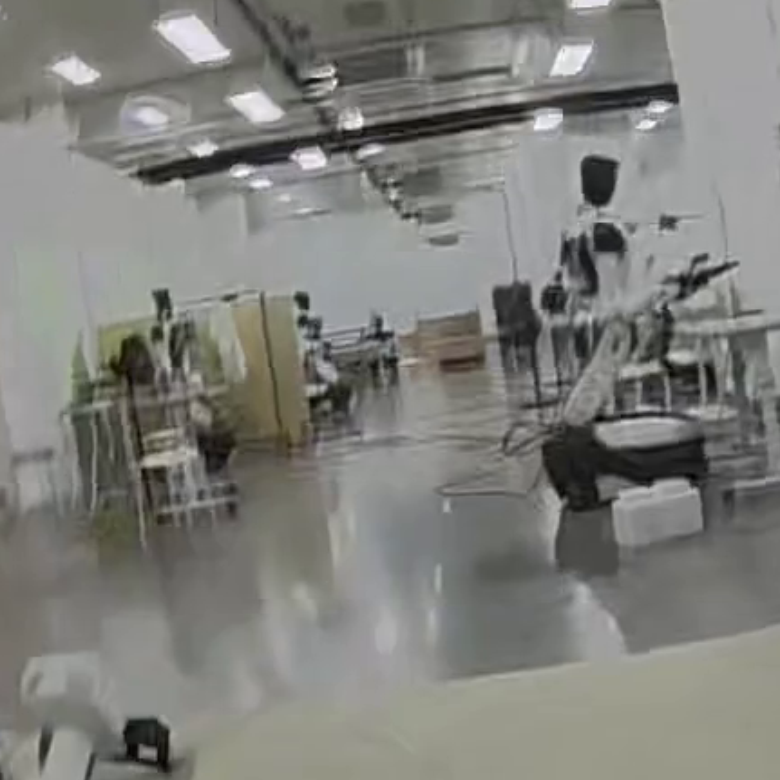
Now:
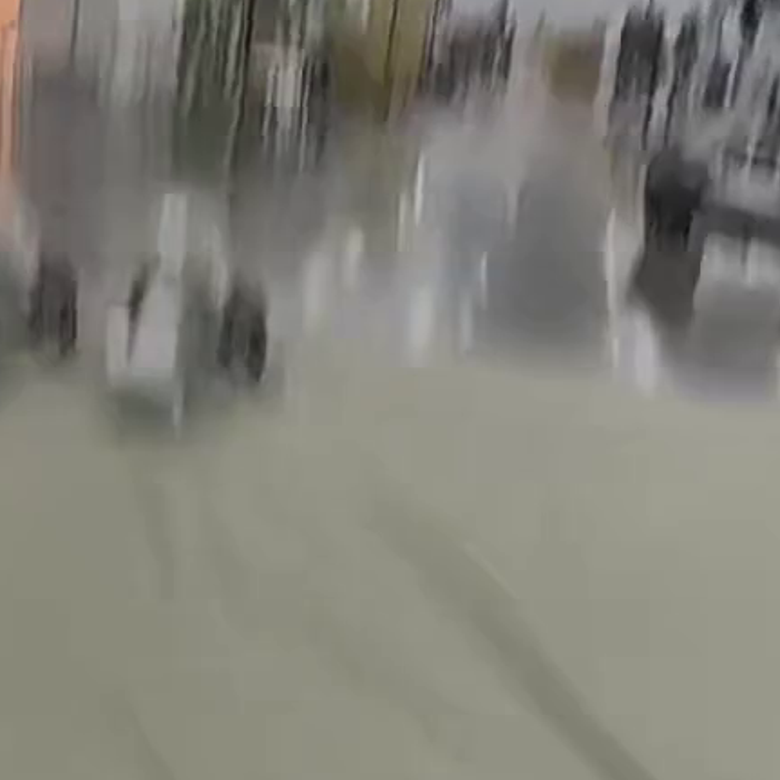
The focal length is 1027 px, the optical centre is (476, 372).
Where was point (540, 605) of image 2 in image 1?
out of view
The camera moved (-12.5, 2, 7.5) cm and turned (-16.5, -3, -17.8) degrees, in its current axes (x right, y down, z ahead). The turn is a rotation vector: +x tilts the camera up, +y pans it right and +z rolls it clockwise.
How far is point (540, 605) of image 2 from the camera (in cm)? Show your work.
Match in image 1: out of view, so can't triangulate
Depth by eye ≈ 73.2 cm
